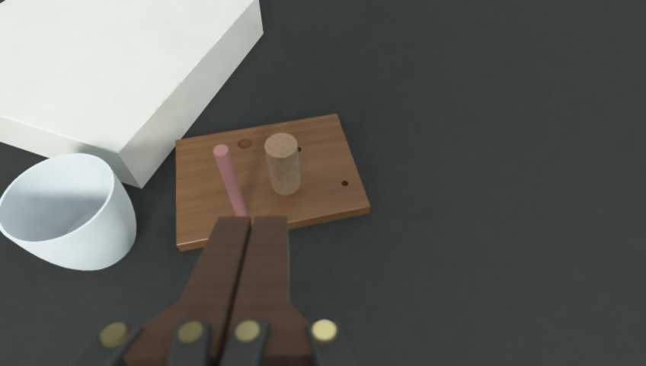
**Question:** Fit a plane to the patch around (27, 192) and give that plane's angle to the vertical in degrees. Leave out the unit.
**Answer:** 1

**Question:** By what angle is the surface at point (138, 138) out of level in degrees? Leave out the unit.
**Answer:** 90

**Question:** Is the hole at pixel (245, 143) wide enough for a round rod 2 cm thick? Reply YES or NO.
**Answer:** NO

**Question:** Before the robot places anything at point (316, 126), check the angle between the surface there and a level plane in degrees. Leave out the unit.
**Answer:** 0

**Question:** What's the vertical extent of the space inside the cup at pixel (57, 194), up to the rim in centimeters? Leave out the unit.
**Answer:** 5

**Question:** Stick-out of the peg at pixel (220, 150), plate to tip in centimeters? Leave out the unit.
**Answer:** 7

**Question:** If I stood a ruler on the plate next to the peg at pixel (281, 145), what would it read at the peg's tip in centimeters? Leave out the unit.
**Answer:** 4

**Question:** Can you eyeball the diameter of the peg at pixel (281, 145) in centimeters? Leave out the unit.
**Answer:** 2

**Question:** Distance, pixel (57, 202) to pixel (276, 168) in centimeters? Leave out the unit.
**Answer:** 14

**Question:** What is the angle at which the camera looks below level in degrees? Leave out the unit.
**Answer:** 54

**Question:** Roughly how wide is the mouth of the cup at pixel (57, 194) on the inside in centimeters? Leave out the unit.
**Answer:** 6

